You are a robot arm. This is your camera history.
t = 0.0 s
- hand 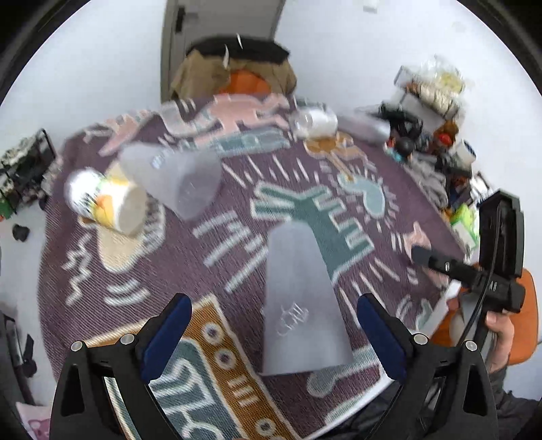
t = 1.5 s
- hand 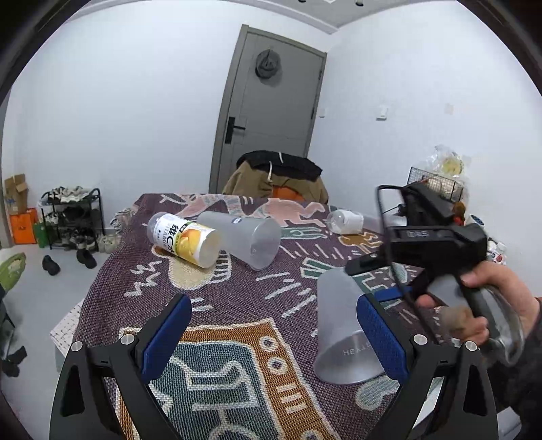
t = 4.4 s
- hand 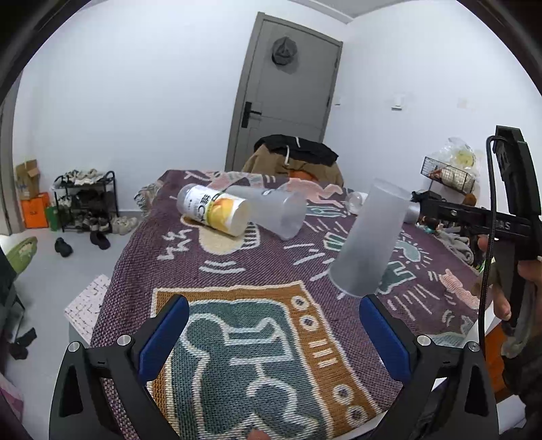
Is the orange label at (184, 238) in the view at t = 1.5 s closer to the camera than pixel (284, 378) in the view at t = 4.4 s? no
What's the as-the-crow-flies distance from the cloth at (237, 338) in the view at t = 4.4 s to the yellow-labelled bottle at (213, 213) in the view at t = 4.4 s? about 19.9 cm
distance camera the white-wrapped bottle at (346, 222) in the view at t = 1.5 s about 52.7 cm
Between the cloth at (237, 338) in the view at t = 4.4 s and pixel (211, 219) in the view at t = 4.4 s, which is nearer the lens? the cloth at (237, 338) in the view at t = 4.4 s
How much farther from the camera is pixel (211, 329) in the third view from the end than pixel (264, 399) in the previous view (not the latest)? 4.5 cm
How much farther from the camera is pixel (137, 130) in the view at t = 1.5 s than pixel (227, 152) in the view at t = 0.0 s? 90.7 cm
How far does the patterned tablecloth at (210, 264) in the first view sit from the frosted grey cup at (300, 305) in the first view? about 11.1 cm
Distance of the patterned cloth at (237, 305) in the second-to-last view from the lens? about 25.7 cm
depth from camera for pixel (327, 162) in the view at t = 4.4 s about 115.8 cm
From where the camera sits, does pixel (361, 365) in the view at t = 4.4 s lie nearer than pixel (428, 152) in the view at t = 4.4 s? yes
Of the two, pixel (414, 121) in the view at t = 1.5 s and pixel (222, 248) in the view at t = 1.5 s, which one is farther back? pixel (414, 121) in the view at t = 1.5 s
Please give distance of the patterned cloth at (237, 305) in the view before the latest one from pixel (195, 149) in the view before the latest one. about 160.6 cm
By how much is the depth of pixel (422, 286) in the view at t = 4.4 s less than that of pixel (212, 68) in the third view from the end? 39.5 cm
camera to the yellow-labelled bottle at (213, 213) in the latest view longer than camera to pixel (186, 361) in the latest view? yes
